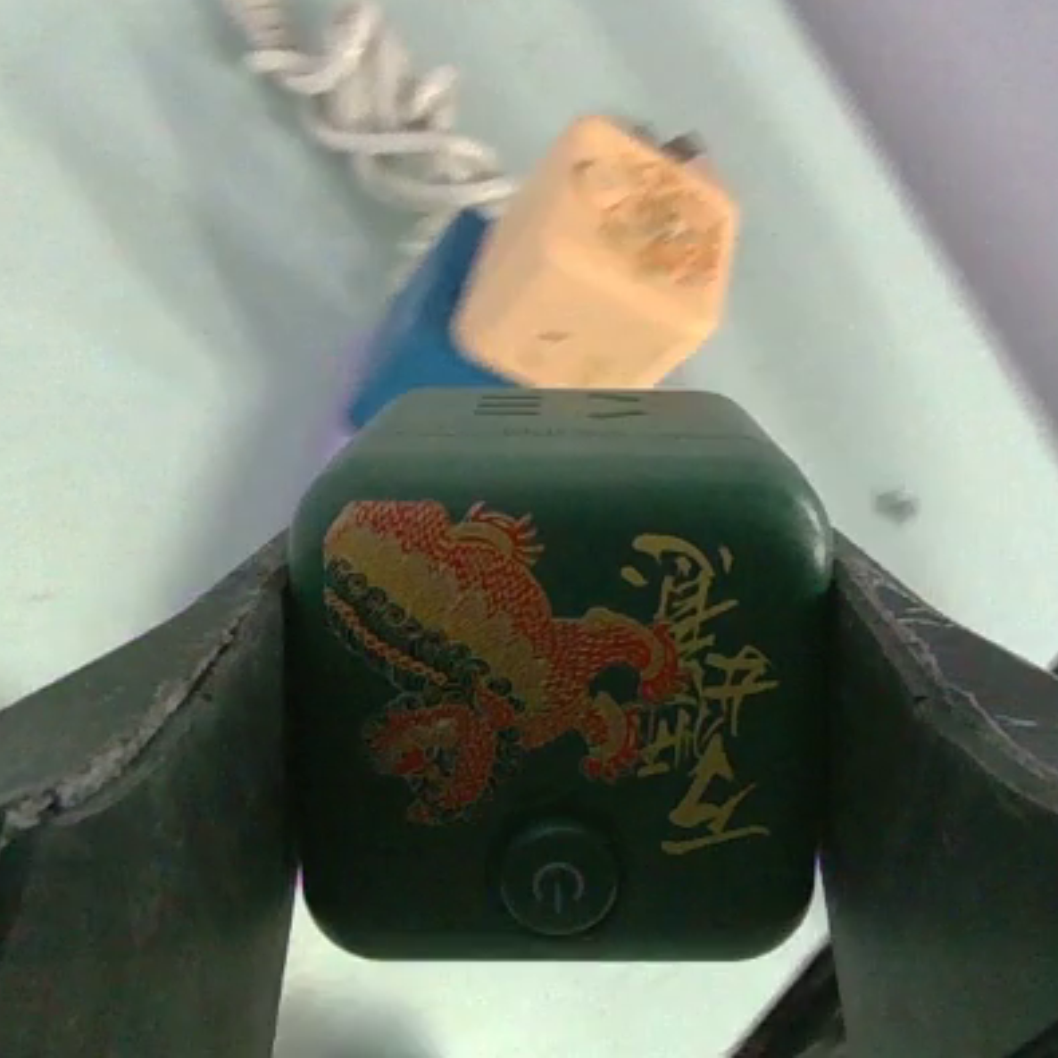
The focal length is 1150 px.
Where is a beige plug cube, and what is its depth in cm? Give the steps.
Location: (598, 282)
Edges: (497, 223), (721, 310)
Size in pixels = √((721 − 497)² + (310 − 223)²) = 240 px
Actual size ≈ 6.8 cm
Distance = focal length × actual size / size in pixels = 1150 × 6.8 / 240 = 32.6 cm
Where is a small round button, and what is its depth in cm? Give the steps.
Location: (558, 863)
Edges: (499, 878), (617, 878)
Size in pixels = 617 − 499 = 118 px
Actual size ≈ 1.2 cm
Distance = focal length × actual size / size in pixels = 1150 × 1.2 / 118 = 11.7 cm
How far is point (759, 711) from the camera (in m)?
0.118
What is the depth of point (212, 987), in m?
0.091
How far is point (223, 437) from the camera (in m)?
0.380
